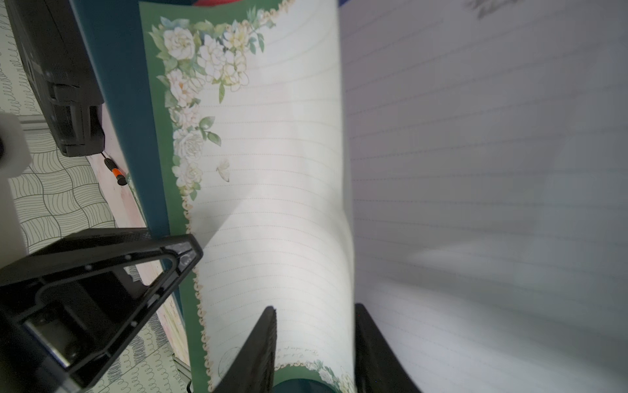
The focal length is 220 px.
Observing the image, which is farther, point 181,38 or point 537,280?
point 181,38

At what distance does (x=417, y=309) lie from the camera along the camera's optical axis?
10.1cm

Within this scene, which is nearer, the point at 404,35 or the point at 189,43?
the point at 404,35

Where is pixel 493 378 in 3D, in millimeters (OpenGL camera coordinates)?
(72, -69, -87)

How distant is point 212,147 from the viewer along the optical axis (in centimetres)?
12.8

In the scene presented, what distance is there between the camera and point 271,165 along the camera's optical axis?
0.121 m

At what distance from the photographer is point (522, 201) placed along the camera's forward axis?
2.60 inches

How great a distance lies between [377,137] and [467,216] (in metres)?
0.042

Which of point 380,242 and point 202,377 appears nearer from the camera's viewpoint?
point 380,242

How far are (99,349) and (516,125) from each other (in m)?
0.199

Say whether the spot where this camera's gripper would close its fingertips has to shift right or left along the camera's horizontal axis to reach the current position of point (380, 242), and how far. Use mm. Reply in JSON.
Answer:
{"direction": "right", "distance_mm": 32}

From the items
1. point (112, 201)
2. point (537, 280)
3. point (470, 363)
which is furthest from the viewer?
point (112, 201)

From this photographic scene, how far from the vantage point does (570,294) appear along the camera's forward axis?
0.065 m

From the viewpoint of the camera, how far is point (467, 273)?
0.082 m

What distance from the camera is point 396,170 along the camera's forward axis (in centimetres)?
8.8

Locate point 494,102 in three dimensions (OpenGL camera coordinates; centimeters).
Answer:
(5.3, 2.4, -6.4)

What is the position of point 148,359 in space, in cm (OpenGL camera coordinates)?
(-46.8, -45.0, -63.4)

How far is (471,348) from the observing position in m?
0.090

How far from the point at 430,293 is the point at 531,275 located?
0.035 metres

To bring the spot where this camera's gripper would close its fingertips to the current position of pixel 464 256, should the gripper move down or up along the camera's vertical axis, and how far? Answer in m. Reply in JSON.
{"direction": "up", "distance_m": 0.028}

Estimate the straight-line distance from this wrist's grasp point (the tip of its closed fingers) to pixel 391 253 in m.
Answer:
0.044

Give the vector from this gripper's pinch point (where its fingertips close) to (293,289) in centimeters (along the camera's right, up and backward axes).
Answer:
(-1.2, -0.7, -4.5)

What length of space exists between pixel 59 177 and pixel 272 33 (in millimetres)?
873

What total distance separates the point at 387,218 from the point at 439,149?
0.034m

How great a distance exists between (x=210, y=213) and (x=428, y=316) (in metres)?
0.131

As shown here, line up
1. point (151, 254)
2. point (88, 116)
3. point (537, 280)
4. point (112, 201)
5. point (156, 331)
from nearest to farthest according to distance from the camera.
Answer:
point (537, 280)
point (151, 254)
point (88, 116)
point (112, 201)
point (156, 331)

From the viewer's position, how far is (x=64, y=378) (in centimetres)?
10.6
